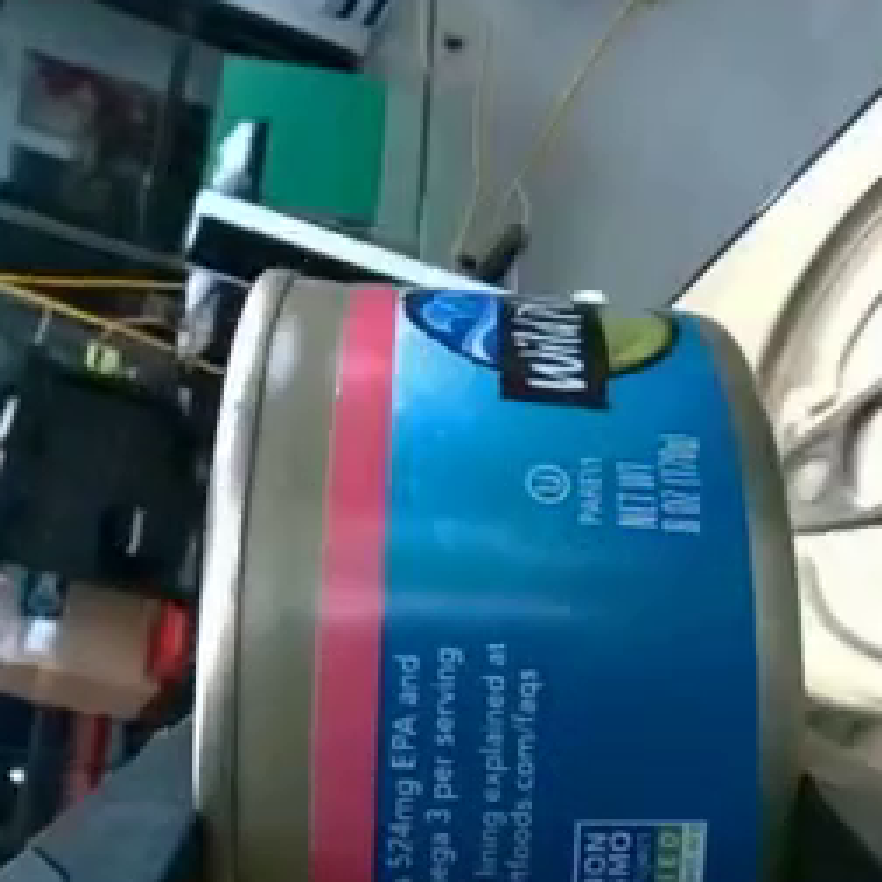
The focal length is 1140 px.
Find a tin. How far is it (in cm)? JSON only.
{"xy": [498, 719], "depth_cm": 8.0}
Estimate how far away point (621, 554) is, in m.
0.083
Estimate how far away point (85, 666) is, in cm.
231.0
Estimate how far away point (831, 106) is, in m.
1.953
